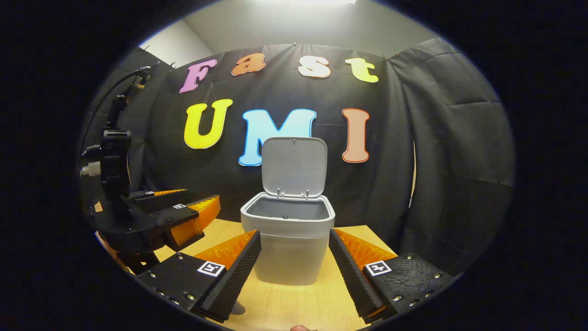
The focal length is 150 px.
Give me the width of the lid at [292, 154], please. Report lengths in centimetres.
18.7 cm
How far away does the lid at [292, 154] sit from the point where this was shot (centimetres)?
40.8 cm
